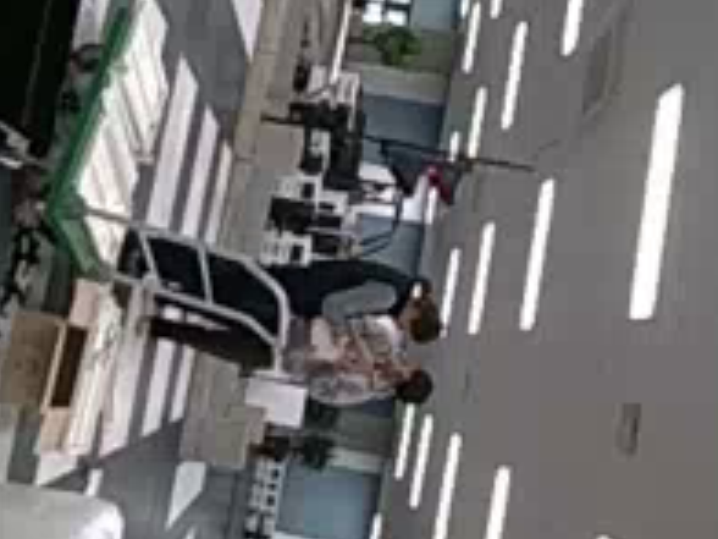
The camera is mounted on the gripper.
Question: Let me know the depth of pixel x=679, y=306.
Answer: The estimated depth of pixel x=679, y=306 from the camera is 4.101 meters.

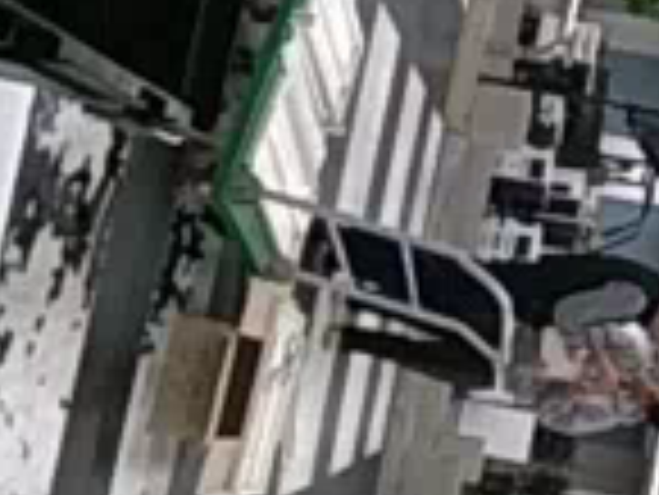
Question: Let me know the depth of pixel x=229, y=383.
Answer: The estimated depth of pixel x=229, y=383 from the camera is 3.007 meters.

